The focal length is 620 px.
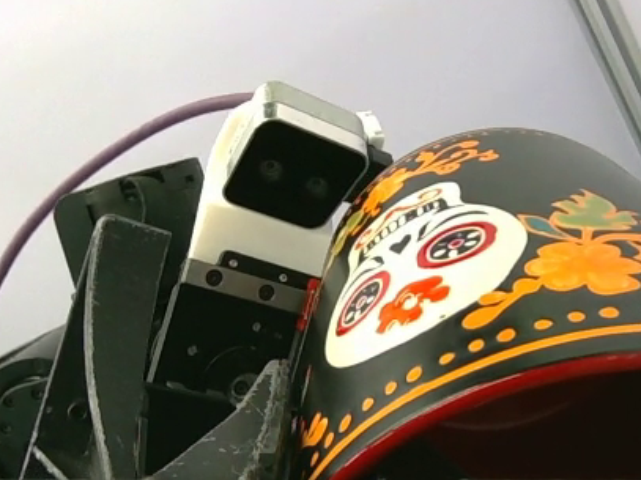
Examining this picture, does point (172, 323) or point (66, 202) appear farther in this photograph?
point (66, 202)

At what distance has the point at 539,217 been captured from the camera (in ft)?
0.350

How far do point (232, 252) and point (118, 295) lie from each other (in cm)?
4.9

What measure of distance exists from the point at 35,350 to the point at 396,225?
22.6 cm

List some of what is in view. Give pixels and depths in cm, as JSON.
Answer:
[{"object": "mug", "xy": [522, 271], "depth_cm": 9.2}]

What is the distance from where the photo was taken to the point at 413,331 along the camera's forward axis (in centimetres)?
9.3

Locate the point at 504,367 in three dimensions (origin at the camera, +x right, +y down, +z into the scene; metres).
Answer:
(0.023, 0.016, 0.076)

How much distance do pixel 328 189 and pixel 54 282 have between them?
1.707 feet

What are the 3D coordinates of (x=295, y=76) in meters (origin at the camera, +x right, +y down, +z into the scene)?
(-0.026, -0.167, 0.651)

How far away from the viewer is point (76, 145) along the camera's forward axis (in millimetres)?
636

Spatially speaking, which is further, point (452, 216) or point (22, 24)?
point (22, 24)

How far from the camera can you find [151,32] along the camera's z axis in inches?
25.00

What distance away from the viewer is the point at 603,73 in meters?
0.685

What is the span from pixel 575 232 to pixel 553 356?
0.032m

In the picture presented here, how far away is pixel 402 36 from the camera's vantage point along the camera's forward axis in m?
0.658

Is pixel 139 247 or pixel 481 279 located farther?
pixel 139 247

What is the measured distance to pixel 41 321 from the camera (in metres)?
0.650

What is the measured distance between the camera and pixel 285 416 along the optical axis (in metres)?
0.108
